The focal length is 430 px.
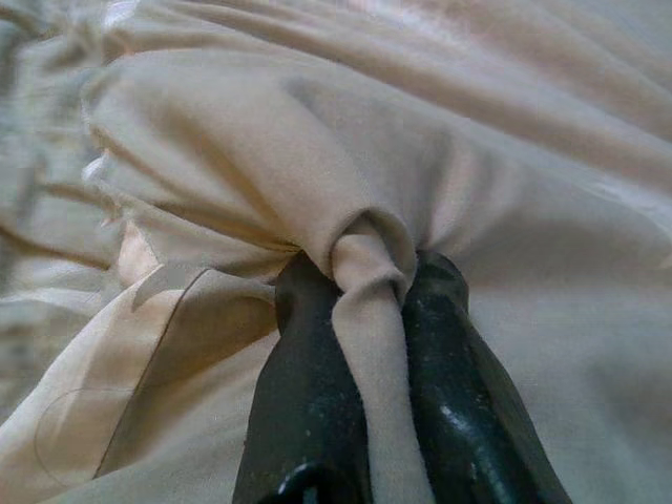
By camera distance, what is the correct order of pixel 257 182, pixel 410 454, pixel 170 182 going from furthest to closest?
1. pixel 170 182
2. pixel 257 182
3. pixel 410 454

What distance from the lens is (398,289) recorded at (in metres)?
0.065

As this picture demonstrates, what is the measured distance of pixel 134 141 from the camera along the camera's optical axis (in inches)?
4.43

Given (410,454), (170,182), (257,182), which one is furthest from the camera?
(170,182)

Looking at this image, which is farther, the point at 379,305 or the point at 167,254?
the point at 167,254

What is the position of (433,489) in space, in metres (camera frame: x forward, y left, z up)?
(0.052, -0.012, -0.029)

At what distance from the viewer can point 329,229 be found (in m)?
0.067

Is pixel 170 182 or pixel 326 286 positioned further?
pixel 170 182

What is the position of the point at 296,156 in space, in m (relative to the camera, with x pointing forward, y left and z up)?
(0.074, 0.007, 0.017)

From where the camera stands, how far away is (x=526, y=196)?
105mm

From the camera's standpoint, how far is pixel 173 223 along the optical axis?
0.103 m

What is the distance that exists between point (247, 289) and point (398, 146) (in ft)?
0.146

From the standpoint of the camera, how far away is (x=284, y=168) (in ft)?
0.248

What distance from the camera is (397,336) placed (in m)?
0.060

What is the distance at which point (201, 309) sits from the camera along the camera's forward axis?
9.1 cm

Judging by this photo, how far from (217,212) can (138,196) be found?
3.0cm

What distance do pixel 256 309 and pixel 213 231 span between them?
0.020m

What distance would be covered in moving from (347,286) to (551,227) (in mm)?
70

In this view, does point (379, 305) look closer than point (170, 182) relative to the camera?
Yes

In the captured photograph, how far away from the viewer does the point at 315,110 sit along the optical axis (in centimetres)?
8.7

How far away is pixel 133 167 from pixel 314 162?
0.065m

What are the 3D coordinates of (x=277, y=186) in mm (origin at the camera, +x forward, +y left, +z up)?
(77, 11, 12)
